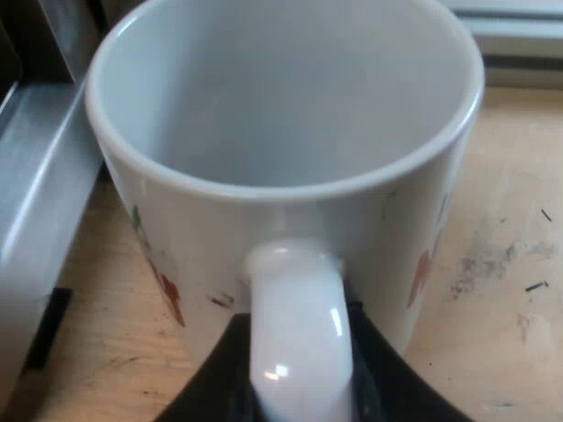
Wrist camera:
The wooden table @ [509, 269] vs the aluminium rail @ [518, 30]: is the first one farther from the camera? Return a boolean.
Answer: False
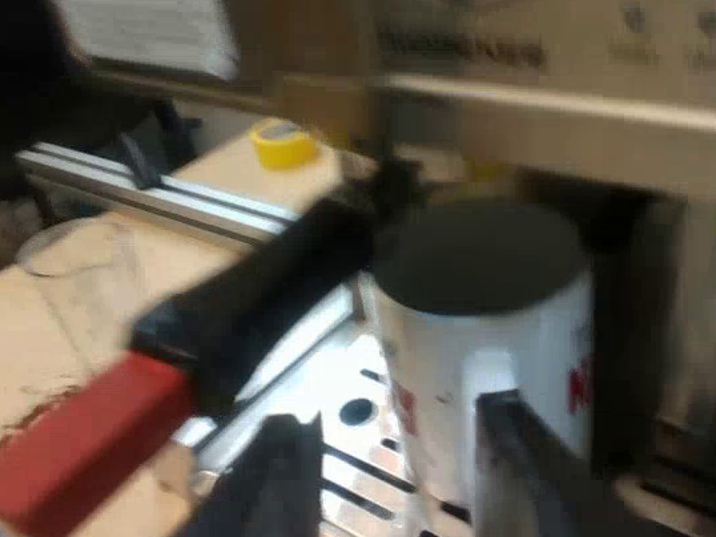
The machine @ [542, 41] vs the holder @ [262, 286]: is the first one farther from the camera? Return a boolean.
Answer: False
